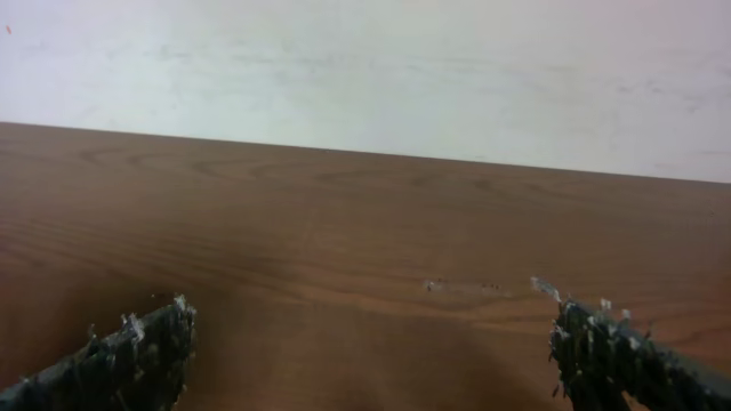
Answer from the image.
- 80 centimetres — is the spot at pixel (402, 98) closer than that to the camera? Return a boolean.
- true
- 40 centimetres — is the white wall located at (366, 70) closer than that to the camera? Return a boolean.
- false
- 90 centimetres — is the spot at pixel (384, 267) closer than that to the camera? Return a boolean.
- true
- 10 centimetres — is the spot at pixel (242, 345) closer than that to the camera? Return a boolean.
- false
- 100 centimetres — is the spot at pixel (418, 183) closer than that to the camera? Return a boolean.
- true
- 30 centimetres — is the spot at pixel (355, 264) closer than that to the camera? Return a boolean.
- false
